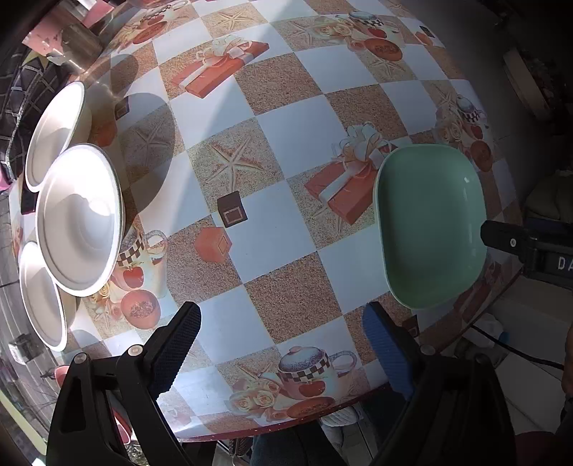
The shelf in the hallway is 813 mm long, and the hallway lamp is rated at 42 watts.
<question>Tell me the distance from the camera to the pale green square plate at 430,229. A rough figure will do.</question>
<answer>17 cm</answer>
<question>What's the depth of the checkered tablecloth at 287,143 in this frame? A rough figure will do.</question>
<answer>16 cm</answer>
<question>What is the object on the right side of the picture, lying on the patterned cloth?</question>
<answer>A green plate</answer>
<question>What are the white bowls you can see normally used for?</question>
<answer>They are normally used for holding and serving food.</answer>
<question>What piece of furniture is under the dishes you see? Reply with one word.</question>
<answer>Table</answer>
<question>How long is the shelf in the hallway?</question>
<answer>The shelf in the hallway is 813 mm long.</answer>
